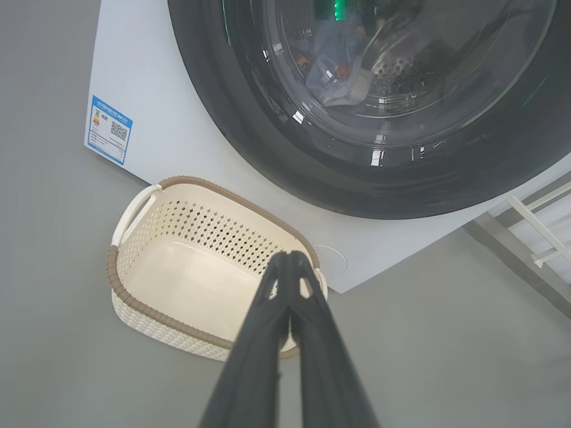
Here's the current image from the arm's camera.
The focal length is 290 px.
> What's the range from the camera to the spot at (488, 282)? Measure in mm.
1096mm
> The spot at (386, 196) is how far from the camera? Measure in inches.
14.9in
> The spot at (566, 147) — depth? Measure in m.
0.278m
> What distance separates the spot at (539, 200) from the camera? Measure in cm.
117.6cm
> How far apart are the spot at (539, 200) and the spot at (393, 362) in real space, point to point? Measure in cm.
110.0cm
